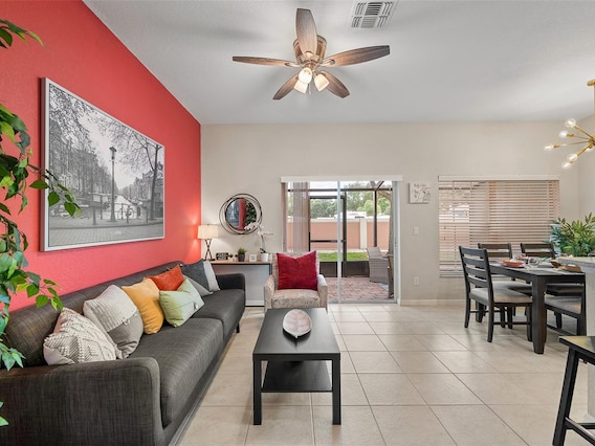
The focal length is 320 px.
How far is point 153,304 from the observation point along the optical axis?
2.43 metres

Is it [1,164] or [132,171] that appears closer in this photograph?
[1,164]

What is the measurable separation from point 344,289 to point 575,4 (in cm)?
446

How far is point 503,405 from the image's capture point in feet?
7.47

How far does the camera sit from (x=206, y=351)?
88.7 inches

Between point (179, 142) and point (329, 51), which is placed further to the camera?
point (179, 142)

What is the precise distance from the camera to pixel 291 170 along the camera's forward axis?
5.05m

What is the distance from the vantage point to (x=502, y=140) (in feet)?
16.4

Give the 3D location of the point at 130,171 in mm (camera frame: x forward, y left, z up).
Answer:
(2891, 1519, 472)

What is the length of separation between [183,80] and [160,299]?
238cm

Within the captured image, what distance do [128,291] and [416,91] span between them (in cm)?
371

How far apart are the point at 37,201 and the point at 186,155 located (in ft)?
8.79

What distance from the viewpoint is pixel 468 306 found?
387 centimetres

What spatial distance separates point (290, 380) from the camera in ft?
7.29

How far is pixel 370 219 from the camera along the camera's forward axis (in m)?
5.50

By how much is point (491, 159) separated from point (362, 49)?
3.67m

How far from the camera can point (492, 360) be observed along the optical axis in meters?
2.99

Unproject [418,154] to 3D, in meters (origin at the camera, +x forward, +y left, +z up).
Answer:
(5.05, -1.89, 1.07)

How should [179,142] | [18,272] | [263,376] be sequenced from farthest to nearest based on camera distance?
1. [179,142]
2. [263,376]
3. [18,272]

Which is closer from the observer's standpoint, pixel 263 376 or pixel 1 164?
pixel 1 164

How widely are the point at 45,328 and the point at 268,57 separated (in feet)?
9.02

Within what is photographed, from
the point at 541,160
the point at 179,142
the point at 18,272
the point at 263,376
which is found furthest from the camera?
the point at 541,160

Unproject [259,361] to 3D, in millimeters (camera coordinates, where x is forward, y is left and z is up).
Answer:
(2004, 240, -868)
